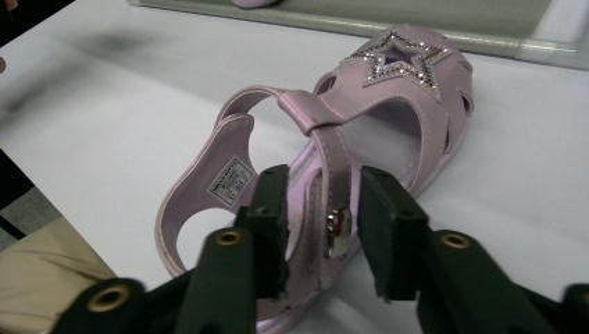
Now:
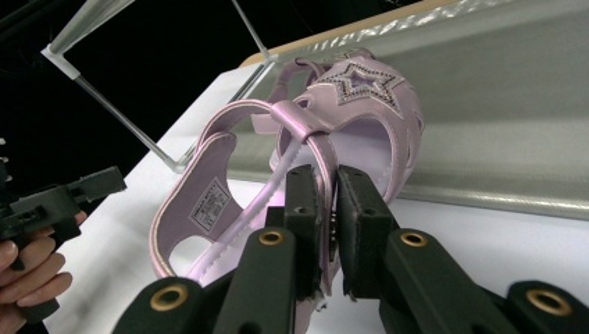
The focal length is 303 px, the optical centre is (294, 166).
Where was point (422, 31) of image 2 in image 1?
out of view
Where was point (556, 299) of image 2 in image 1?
on the gripper
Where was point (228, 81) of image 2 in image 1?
out of view
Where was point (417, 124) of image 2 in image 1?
moved
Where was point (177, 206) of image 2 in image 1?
moved
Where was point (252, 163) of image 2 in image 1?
[213, 0]
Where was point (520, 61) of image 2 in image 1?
out of view
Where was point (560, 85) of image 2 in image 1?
out of view
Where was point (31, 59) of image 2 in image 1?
out of view
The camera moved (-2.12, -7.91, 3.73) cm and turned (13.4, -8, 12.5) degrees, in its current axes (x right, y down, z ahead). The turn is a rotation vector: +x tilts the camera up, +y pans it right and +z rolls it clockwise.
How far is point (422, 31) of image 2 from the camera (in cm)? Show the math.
Match in image 1: out of view, so can't triangulate
Estimated depth ≈ 33.6 cm
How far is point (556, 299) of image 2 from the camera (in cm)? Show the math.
Match in image 1: it moves with the camera, so can't triangulate
Estimated depth ≈ 5.3 cm
